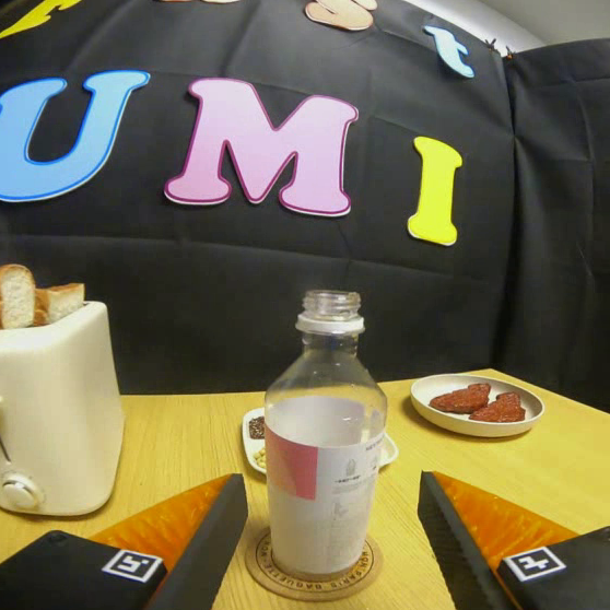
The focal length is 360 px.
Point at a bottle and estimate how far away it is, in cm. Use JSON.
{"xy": [323, 440], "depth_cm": 14.4}
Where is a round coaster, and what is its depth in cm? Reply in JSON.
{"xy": [314, 589], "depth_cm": 15.5}
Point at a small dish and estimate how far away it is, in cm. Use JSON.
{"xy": [255, 445], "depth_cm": 34.5}
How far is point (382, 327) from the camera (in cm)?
74.4
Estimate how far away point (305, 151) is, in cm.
57.4
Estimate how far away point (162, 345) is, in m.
0.511
